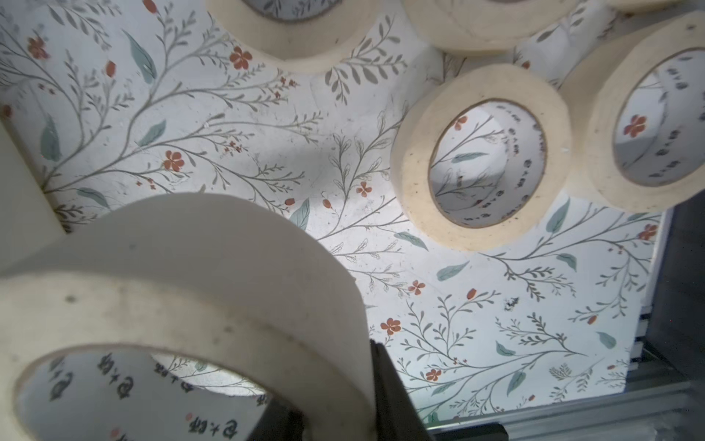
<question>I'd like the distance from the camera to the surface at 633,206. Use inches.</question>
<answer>7.2 in</answer>
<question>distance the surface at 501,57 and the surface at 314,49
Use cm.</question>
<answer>14.1 cm</answer>
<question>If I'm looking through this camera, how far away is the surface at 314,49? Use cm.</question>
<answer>14.6 cm</answer>
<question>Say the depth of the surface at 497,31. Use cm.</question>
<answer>14.7 cm</answer>
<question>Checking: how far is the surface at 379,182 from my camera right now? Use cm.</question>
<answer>20.6 cm</answer>
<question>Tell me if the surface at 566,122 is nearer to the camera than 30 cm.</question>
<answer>yes</answer>
